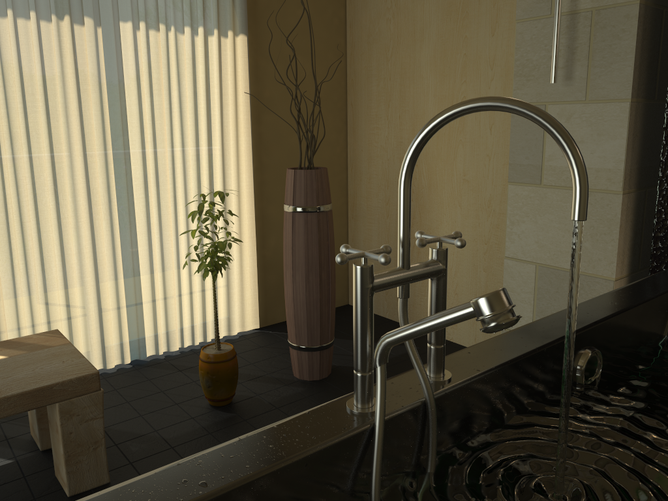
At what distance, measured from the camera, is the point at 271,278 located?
338 cm

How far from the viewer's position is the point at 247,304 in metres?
3.26

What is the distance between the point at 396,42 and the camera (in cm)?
314

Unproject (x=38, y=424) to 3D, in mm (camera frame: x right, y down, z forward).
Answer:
(-1076, 664, 2104)

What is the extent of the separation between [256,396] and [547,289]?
1.31 m

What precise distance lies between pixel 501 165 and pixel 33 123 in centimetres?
208

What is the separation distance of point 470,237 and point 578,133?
3.12ft

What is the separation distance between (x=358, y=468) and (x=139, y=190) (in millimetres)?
2256

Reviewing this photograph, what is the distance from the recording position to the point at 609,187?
202cm

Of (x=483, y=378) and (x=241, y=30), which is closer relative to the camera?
(x=483, y=378)

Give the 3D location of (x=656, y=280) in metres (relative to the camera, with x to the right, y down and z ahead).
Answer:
(0.86, 0.10, 1.54)

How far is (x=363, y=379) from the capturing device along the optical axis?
860mm

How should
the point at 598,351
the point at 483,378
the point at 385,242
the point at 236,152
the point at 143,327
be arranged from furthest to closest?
the point at 385,242, the point at 236,152, the point at 143,327, the point at 598,351, the point at 483,378

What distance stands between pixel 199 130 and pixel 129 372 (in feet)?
4.06

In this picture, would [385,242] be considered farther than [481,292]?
Yes

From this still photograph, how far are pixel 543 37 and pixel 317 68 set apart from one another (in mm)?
1521

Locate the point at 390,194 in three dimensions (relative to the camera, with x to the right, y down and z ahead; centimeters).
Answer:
(33, -27, 335)

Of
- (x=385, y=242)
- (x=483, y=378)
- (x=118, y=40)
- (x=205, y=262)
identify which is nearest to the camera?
(x=483, y=378)

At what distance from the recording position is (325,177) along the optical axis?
100 inches

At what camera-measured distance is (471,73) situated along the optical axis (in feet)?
9.16

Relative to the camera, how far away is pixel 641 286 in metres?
1.49

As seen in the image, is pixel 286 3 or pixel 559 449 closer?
pixel 559 449

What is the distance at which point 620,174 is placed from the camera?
6.51ft
